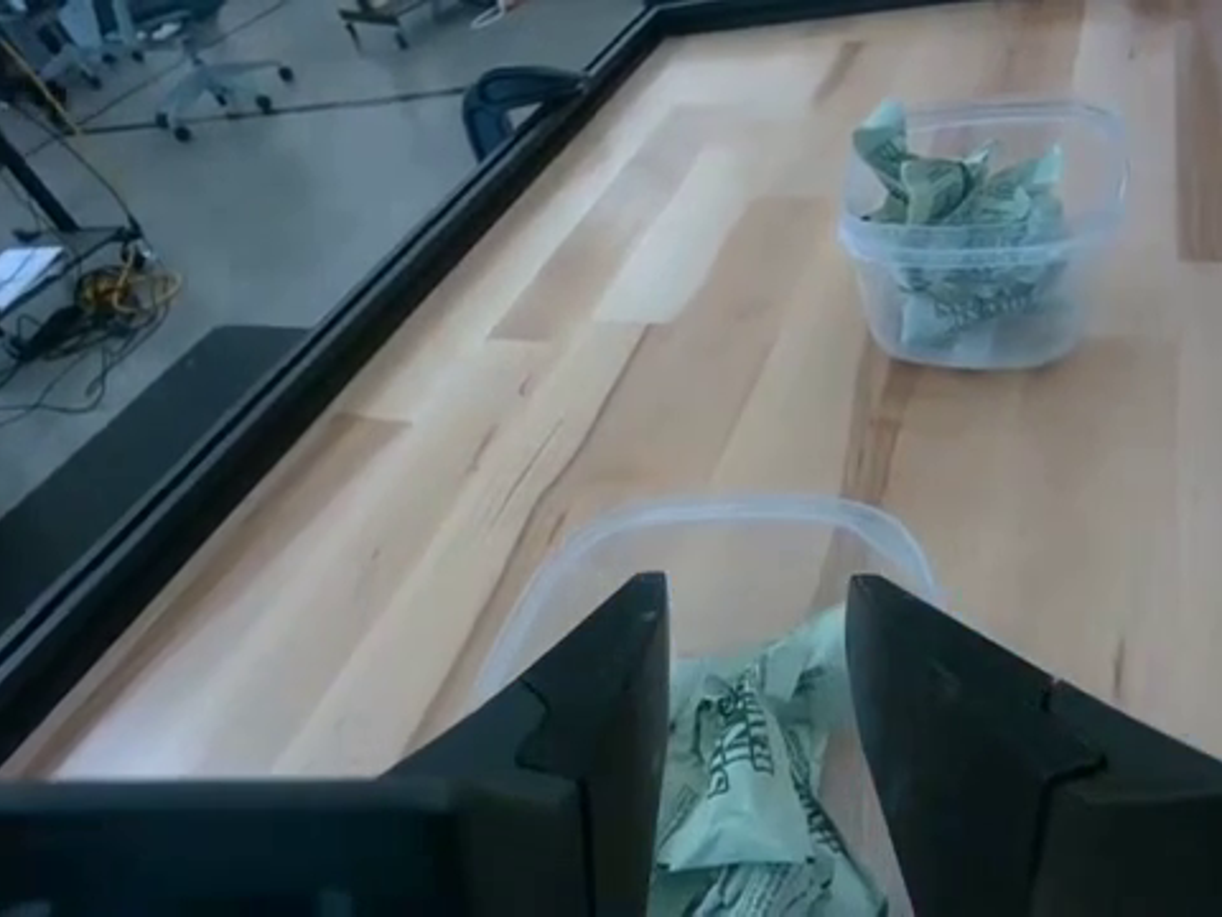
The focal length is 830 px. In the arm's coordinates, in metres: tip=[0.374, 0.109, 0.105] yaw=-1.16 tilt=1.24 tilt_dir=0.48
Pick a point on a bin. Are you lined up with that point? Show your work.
Bin: at (726, 546)
Going straight down, the gripper lands at: (816, 841)
Offset right in the picture ~ -0.017 m
Offset up in the picture ~ 0.101 m
Picture right, in the arm's axes = (cos(yaw), sin(yaw)) = (cos(-1.16), sin(-1.16)) = (0.399, -0.917)
Picture up, in the arm's axes = (-sin(yaw), cos(yaw)) = (0.917, 0.399)
Move = offset right * picture right + offset up * picture up = -0.017 * (0.399, -0.917) + 0.101 * (0.917, 0.399) = (0.086, 0.056) m
Target = tip + move = (0.374, 0.109) + (0.086, 0.056) = (0.460, 0.165) m
Distance to move = sqrt(0.086**2 + 0.056**2) = 0.103 m
Lined up (within 0.02 m)? 0.103 >= 0.02, so no
